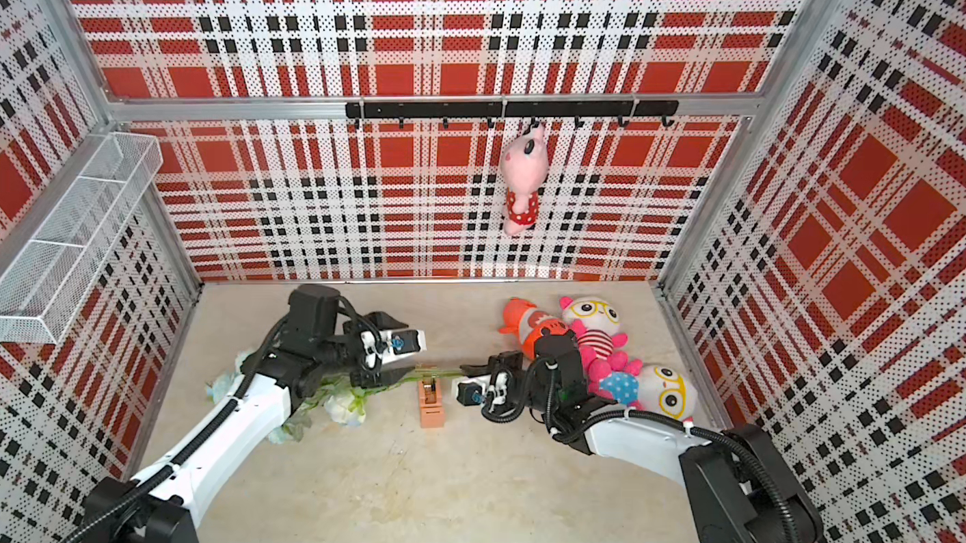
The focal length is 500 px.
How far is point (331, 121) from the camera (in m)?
0.954
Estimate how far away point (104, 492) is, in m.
0.437
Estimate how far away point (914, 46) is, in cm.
66.5
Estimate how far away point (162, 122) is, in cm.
94.9
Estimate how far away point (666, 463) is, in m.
0.548
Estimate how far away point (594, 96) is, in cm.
92.1
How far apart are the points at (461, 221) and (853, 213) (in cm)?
69.0
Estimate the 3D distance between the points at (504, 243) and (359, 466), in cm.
63.7
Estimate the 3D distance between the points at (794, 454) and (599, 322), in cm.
40.6
